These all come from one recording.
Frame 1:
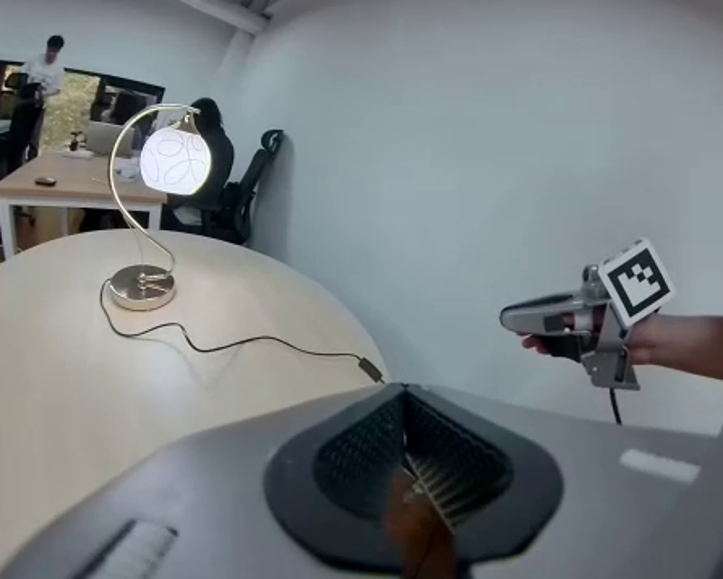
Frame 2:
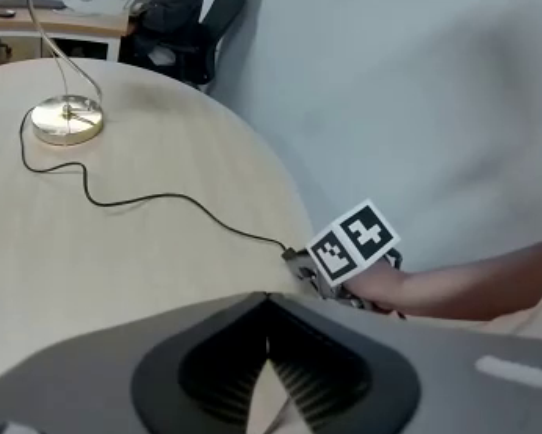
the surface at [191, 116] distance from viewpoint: 0.57m.
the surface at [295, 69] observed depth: 0.96m.
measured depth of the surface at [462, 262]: 0.54m.
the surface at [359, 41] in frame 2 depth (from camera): 0.68m.
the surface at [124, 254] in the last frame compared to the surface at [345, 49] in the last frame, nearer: The surface at [124, 254] in the last frame.
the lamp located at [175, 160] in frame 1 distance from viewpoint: 0.35m.
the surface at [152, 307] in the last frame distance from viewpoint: 0.29m.
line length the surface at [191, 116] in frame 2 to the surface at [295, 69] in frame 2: 0.65m.
